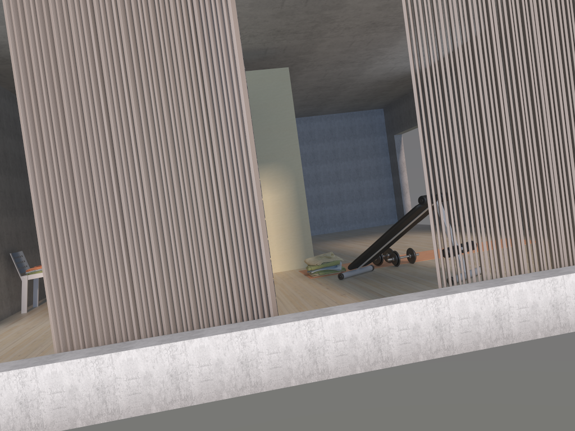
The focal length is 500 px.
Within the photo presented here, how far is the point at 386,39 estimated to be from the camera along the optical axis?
642cm

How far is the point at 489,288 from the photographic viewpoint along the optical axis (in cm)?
259

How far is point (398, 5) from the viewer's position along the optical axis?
5.31 m

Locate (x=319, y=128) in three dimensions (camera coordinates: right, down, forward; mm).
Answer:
(742, -2043, 11651)

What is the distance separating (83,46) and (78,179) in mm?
660

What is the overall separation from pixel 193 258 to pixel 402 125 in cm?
913

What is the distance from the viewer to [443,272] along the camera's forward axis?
277 cm

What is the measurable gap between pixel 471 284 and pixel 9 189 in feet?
18.2

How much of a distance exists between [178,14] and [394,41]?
15.4ft

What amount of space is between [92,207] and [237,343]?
0.99m

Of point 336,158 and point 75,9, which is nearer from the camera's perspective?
point 75,9

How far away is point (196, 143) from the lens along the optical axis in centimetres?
255

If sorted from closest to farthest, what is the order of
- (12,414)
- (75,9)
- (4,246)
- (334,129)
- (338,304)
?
(12,414), (75,9), (338,304), (4,246), (334,129)

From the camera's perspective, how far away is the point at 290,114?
6213mm

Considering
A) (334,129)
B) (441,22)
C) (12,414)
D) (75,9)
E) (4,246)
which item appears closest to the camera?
(12,414)

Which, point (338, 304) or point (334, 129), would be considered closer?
point (338, 304)

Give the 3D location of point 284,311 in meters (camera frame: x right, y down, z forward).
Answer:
(-0.02, 0.75, 3.91)

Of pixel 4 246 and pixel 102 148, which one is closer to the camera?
pixel 102 148

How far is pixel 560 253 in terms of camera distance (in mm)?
2886

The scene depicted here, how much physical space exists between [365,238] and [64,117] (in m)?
7.13

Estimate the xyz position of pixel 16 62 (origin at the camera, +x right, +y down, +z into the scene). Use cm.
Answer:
(-132, -75, 243)

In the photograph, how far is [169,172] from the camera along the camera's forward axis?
100 inches

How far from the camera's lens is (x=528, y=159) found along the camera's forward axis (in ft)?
9.34
